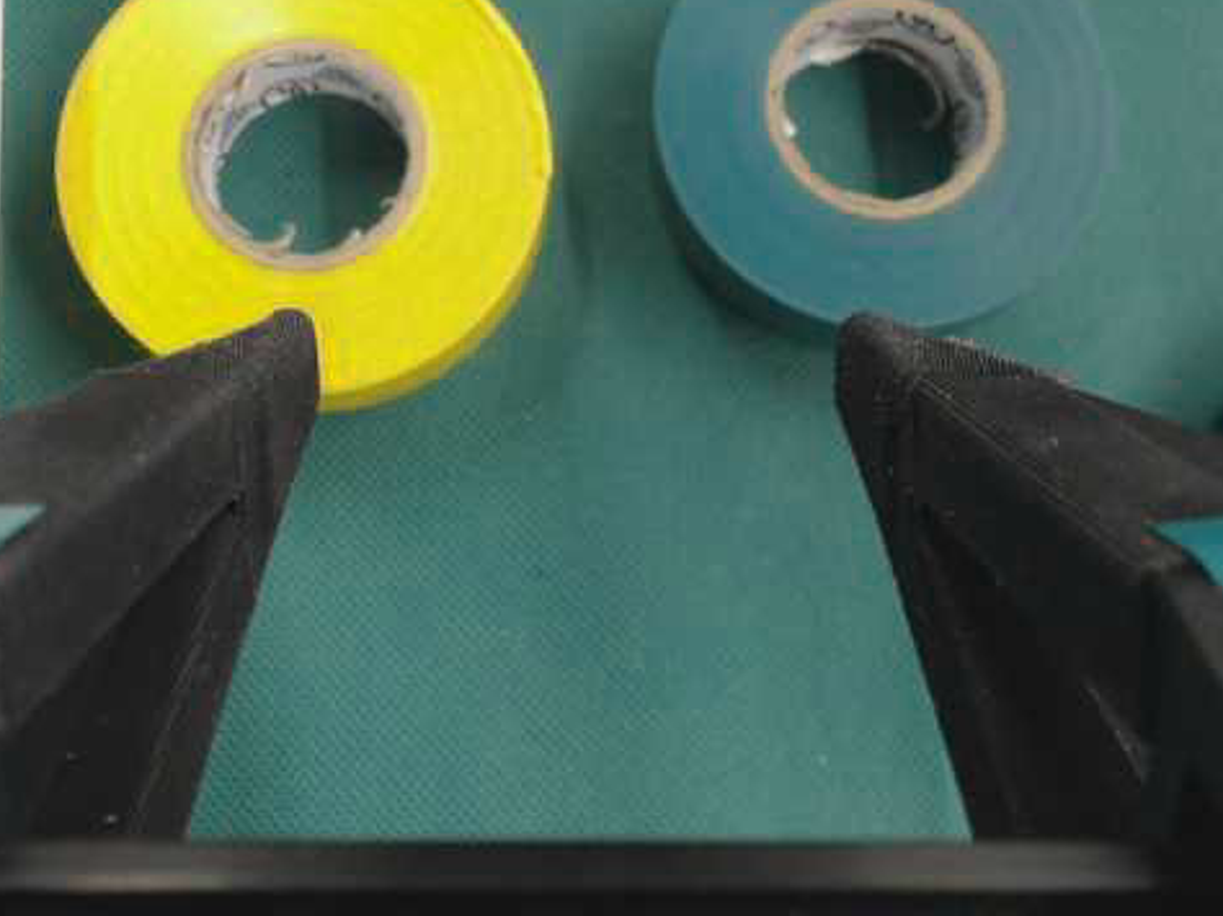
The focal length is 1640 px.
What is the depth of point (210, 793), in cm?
23.9
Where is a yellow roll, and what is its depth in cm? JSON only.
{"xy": [272, 14], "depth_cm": 25.0}
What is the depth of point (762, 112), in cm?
25.0
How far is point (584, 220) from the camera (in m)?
0.26
